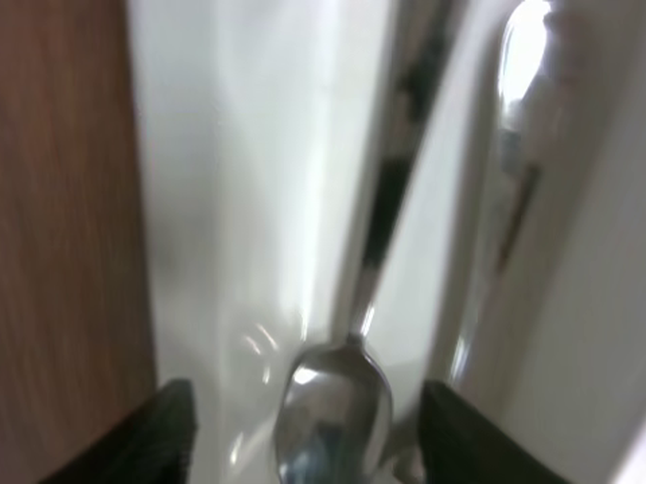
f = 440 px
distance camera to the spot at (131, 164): 15.7 centimeters
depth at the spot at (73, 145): 16.1 centimeters
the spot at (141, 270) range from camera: 17.5 centimeters
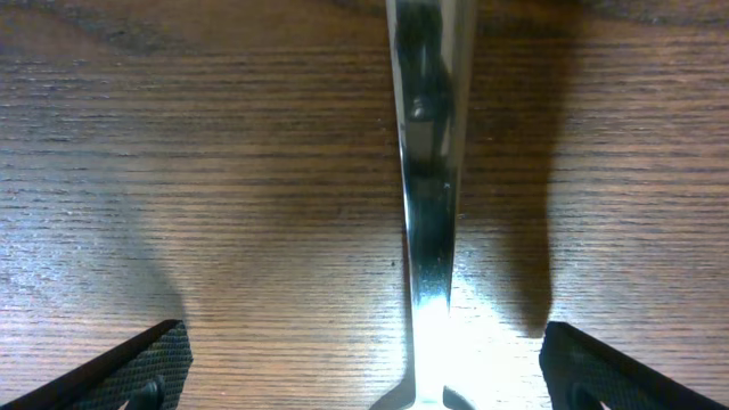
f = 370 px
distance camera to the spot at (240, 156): 8.2 centimeters
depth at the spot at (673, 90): 7.4 centimeters
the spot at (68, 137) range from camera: 8.1 centimeters
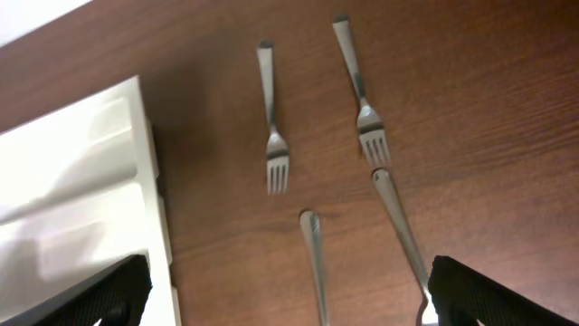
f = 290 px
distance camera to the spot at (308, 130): 32.2 centimeters
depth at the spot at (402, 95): 30.4 centimeters
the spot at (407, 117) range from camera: 29.8 centimeters
